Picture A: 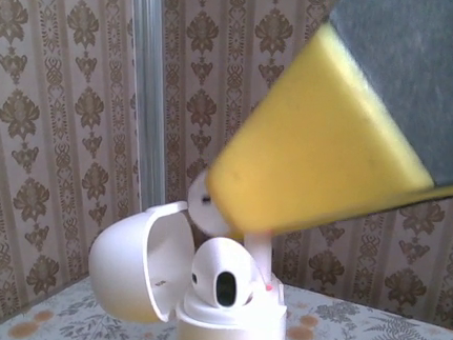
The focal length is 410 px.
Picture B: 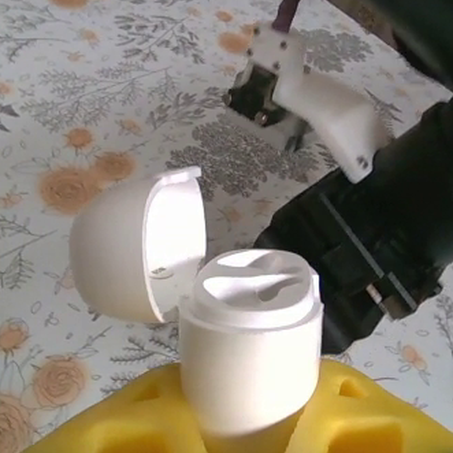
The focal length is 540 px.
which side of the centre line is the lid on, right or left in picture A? Left.
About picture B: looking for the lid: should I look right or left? Left.
